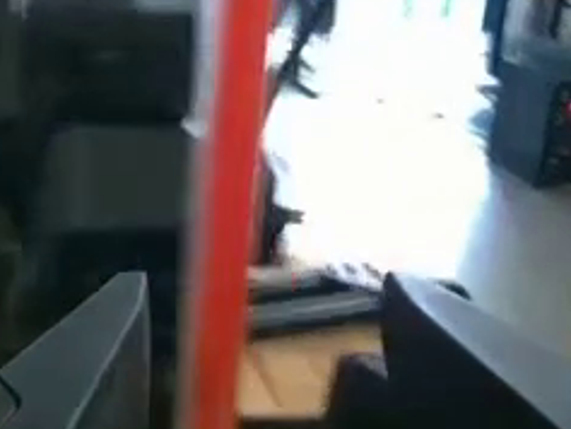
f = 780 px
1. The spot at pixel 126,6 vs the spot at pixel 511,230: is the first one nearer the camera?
yep
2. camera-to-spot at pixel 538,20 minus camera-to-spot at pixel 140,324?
The distance from the camera to the spot at pixel 538,20 minus the distance to the spot at pixel 140,324 comes out to 380 cm.
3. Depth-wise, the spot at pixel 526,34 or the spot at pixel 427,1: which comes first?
Between the spot at pixel 526,34 and the spot at pixel 427,1, the one more in the foreground is the spot at pixel 526,34.
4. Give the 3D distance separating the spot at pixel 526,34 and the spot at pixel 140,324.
The distance separating the spot at pixel 526,34 and the spot at pixel 140,324 is roughly 405 cm.
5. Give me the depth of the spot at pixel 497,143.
Along the camera's viewing axis, the spot at pixel 497,143 is 371 cm out.
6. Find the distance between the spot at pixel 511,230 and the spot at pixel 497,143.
In the real scene, the spot at pixel 511,230 and the spot at pixel 497,143 are separated by 73 cm, point to point.
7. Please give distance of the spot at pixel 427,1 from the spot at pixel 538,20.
From the spot at pixel 427,1 to the spot at pixel 538,20 it is 100 cm.
